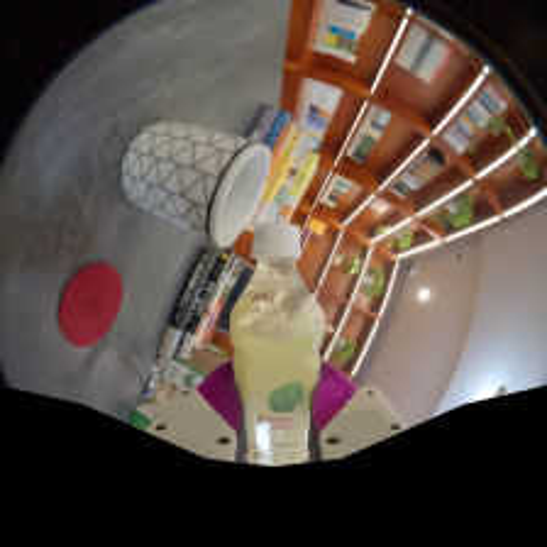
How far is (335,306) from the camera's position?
8.042 feet

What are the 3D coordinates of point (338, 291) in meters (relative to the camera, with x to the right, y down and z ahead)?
(0.759, 0.234, 2.481)

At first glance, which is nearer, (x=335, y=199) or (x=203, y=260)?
(x=203, y=260)

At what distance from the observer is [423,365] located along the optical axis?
1.450 m

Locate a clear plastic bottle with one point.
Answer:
[277, 343]

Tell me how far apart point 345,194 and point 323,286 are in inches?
43.62

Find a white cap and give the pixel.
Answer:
[279, 242]

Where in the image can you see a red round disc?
(91, 296)

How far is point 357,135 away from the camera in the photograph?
125.4cm

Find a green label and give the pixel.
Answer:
(277,394)

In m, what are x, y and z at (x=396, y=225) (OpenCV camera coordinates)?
(1.245, -0.474, 1.889)

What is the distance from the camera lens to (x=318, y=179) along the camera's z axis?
2.151 meters

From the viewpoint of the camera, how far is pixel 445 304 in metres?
1.526

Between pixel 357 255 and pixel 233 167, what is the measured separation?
2.603m

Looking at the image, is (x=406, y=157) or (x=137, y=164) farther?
(x=406, y=157)

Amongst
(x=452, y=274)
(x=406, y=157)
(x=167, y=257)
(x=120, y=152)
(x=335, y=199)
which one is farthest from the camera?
(x=335, y=199)

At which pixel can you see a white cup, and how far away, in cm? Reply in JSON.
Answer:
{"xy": [201, 177], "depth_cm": 10.5}

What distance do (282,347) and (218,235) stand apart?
0.077 m

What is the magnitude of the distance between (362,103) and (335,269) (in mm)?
1885

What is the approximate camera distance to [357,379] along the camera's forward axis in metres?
2.207

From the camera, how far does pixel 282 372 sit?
0.326ft

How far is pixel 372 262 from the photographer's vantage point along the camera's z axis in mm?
2539
